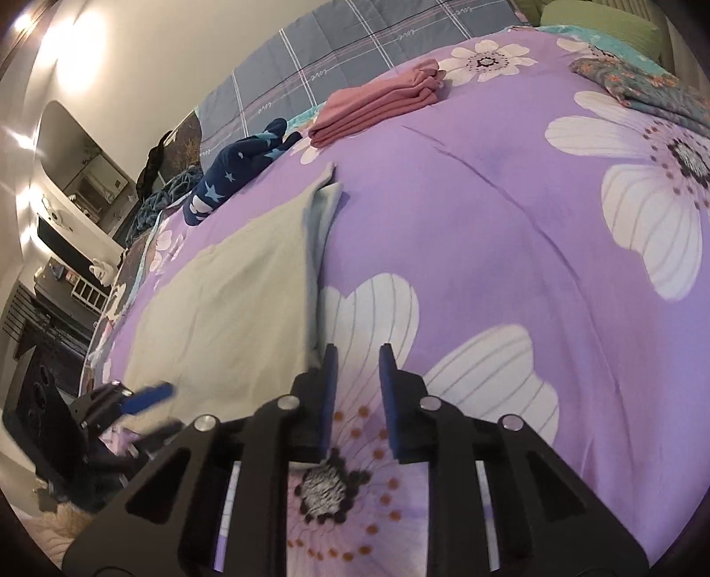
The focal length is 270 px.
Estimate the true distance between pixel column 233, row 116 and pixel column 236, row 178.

76.3 centimetres

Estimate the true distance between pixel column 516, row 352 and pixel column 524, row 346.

0.5 centimetres

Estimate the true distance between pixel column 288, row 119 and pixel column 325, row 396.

105.0 centimetres

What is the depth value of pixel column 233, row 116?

94.0 centimetres

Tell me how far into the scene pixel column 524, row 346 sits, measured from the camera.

10.7 centimetres

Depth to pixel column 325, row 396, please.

8.4 centimetres

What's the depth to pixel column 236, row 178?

46.7 centimetres

